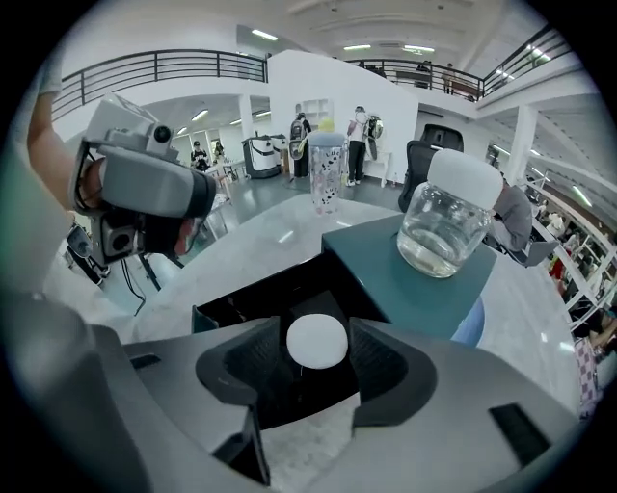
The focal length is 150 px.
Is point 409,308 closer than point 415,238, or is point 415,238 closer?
point 409,308

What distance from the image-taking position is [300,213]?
0.435 meters

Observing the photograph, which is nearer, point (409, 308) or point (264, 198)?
point (409, 308)

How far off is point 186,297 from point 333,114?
420.9 centimetres

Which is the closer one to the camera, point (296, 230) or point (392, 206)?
point (296, 230)

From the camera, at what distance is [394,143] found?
258.5cm

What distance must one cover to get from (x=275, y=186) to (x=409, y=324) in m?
3.240

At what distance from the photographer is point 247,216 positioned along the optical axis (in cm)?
203.8

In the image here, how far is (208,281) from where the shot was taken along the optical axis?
0.254 meters

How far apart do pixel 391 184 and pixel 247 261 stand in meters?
3.856

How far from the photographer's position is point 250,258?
30.1cm

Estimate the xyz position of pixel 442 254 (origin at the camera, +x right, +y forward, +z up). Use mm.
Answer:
(107, 95, -6)

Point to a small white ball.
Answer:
(317, 340)

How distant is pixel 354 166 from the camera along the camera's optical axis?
8.591 ft

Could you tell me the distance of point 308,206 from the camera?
46.8 centimetres

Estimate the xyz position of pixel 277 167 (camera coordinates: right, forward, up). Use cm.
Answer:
(-91.2, 355.5, 216.8)

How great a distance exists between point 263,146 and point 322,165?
12.130 ft

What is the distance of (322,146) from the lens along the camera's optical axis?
273 millimetres
